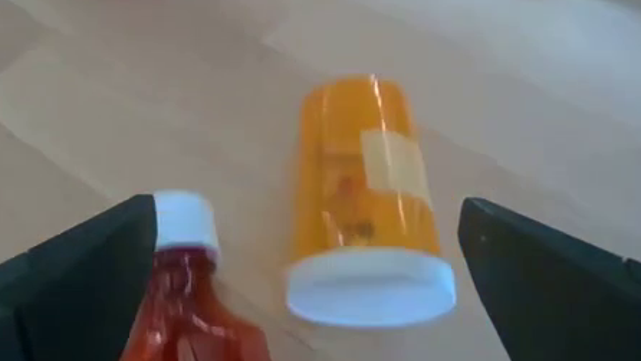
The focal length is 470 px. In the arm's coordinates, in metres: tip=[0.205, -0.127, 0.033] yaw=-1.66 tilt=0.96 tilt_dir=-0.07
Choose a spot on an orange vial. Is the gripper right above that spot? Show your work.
Orange vial: at (365, 213)
Going straight down, the gripper lands at: (306, 251)
Error right in the image ≈ 0.015 m
Error up in the image ≈ 0.008 m
Image right, in the arm's axes = (cos(yaw), sin(yaw)) = (cos(-1.66), sin(-1.66)) = (-0.089, -0.996)
Image up, in the arm's axes = (-sin(yaw), cos(yaw)) = (0.996, -0.089)
Move = error right · image right + error up · image up = 0.015 · (-0.089, -0.996) + 0.008 · (0.996, -0.089) = (0.007, -0.016) m
Goal = tip + move = (0.205, -0.127) + (0.007, -0.016) = (0.212, -0.143) m
Length of the move = √(0.007² + (-0.016)²) = 0.017 m
Lined up (within 0.02 m)? 0.017 < 0.02, so yes
